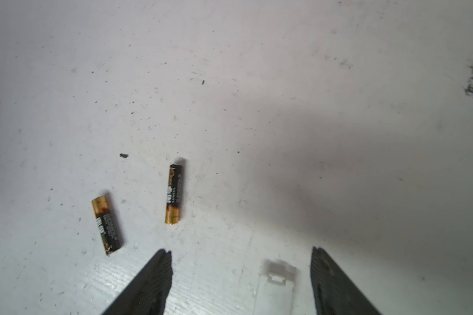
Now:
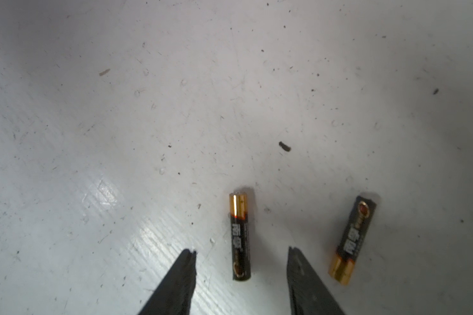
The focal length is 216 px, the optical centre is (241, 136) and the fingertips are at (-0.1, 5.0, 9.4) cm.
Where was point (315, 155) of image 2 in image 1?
[144, 152]
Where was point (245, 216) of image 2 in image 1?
[103, 211]
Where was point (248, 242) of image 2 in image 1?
[110, 227]
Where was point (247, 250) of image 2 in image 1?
[110, 232]
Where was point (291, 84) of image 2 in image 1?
[118, 115]
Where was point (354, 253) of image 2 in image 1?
[172, 201]
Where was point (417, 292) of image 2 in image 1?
[225, 208]
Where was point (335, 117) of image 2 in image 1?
[150, 123]
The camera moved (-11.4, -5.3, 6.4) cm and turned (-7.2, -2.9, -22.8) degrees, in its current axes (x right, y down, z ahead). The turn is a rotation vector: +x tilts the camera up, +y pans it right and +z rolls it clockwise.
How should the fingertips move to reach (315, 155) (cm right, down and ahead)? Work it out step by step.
In image 1: (144, 152)
Lens distortion: small
With the camera's turn undone = (144, 152) rotated by (7.2, 2.9, 22.8) degrees = (162, 89)
Parallax in x = 162 - 315 = -153 px
Pixels from centre = 162 - 241 = -79 px
Depth = (focal length · move right - pixels from centre · move ahead) / parallax = (216 · (-11.4) - (-79) · 6.4) / (-153) = (-2462.4 - (-505.6)) / (-153) = -1956.8 / (-153) = 12.8 cm
Right of the camera = (x - centre x) · depth / focal length = (315 - 241) · 12.8 / 216 = 4.4 cm
Down from the camera = (y - centre y) · depth / focal length = (155 - 136) · 12.8 / 216 = 1.1 cm
From the fingertips = (right, down, depth) - fingertips = (4.4, 1.1, 12.8) - (-0.1, 5.0, 9.4) = (4.5, -3.9, 3.4) cm
Between the fingers? no
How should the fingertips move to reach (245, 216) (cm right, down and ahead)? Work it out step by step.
In image 1: (103, 211)
Lens distortion: small
With the camera's turn undone = (103, 211) rotated by (7.2, 2.9, 22.8) degrees = (108, 127)
Parallax in x = 108 - 245 = -137 px
Pixels from centre = 108 - 241 = -133 px
Depth = (focal length · move right - pixels from centre · move ahead) / parallax = (216 · (-11.4) - (-133) · 6.4) / (-137) = (-2462.4 - (-851.2)) / (-137) = -1611.2 / (-137) = 11.8 cm
Right of the camera ≈ 0.2 cm
Down from the camera ≈ 4.1 cm
From the fingertips = (right, down, depth) - fingertips = (0.2, 4.1, 11.8) - (-0.1, 5.0, 9.4) = (0.3, -0.9, 2.4) cm
Between the fingers? no
